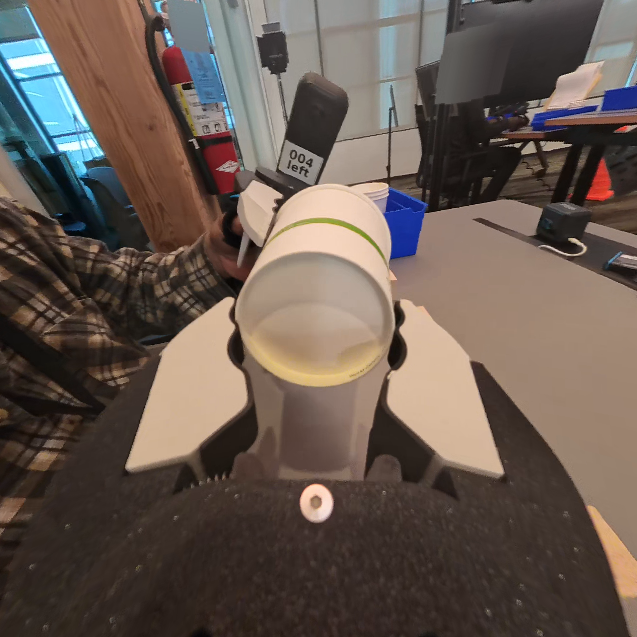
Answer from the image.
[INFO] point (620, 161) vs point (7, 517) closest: Point (7, 517)
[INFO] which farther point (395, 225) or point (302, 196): Point (395, 225)
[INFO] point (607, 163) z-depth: 2.0 m
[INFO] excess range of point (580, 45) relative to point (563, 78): 1.1 m
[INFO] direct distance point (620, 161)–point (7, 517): 3.3 m
